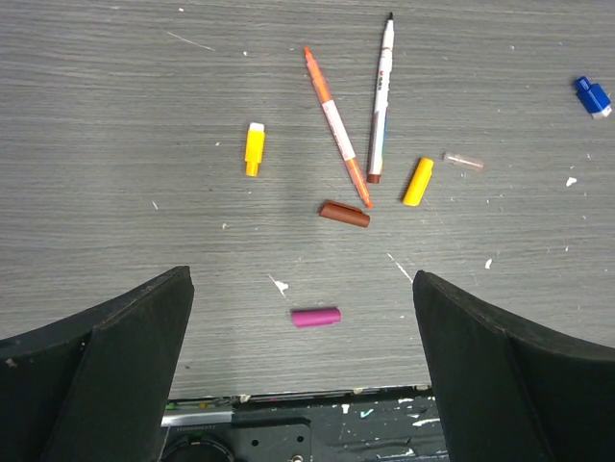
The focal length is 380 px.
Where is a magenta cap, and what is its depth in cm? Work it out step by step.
Location: (304, 318)
Edge pixels: (292, 319), (340, 316)
Span in the image = √((340 - 292)² + (319 - 316)²) = 48 px
Physical span ≈ 4.1 cm
Depth = focal length · physical span / span in the image = 380 · 4.1 / 48 = 32.5 cm
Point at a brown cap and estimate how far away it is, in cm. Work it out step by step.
Location: (333, 211)
Edge pixels: (323, 208), (369, 220)
Span in the image = √((369 - 323)² + (220 - 208)²) = 48 px
Physical span ≈ 3.9 cm
Depth = focal length · physical span / span in the image = 380 · 3.9 / 48 = 30.9 cm
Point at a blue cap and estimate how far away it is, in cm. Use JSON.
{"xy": [590, 93], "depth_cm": 31.9}
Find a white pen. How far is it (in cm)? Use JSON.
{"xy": [381, 100], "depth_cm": 30.1}
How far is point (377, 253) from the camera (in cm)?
32.7
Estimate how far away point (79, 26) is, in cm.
27.4
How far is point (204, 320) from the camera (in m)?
0.316
